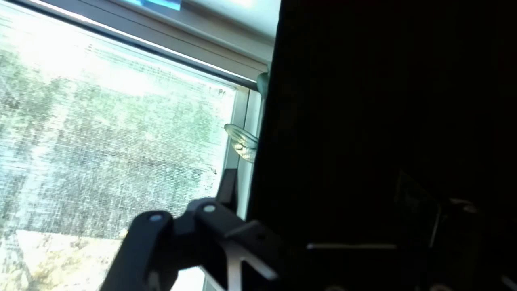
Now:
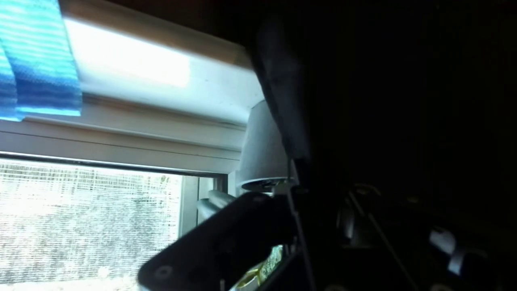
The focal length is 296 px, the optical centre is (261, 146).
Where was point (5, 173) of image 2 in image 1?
[111, 59]
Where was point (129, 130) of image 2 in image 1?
[207, 33]
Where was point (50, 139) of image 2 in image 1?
[151, 29]
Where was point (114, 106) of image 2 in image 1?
[199, 11]
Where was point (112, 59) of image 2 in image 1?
out of view
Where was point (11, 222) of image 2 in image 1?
[112, 96]
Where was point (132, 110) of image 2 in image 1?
[211, 17]
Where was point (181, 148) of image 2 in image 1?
[242, 58]
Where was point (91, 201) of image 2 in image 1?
[167, 95]
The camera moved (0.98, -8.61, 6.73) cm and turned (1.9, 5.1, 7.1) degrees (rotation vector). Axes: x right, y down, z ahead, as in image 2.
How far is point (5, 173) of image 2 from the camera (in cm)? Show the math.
Match in image 1: (111, 59)
Lens distortion: small
With the camera's turn undone = (111, 59) rotated by (-1.9, -5.1, -7.1) degrees = (68, 87)
Shift in y = 87 − 173 = -86 px
Pixels from centre = 87 − 146 = -59 px
Depth = (focal length × move down − pixels from centre × move ahead) / shift = (296 × (-8.61) − (-59) × 6.73) / (-86) = (-2548.56 − (-397.07)) / (-86) = -2151.49 / (-86) = 25.0 cm
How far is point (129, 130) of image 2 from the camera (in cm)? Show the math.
Match in image 1: (207, 33)
Lens distortion: small
With the camera's turn undone = (207, 33) rotated by (-1.9, -5.1, -7.1) degrees = (167, 51)
Shift in y = 51 − 130 = -79 px
Pixels from centre = 51 − 146 = -95 px
Depth = (focal length × move down − pixels from centre × move ahead) / shift = (296 × (-8.61) − (-95) × 6.73) / (-79) = (-2548.56 − (-639.35)) / (-79) = -1909.21 / (-79) = 24.2 cm
